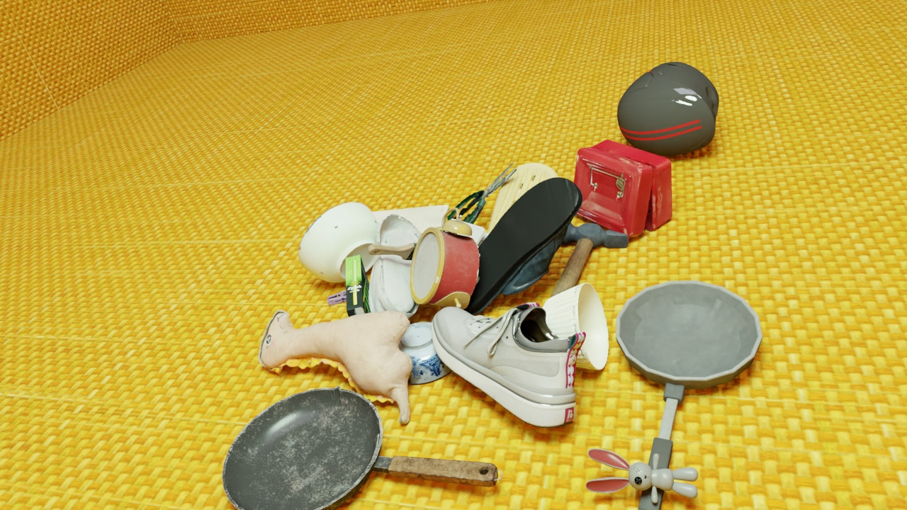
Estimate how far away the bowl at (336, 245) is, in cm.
112.5
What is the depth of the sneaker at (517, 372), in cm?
84.5
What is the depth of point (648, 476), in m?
0.67
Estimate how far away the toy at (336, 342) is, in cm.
92.6
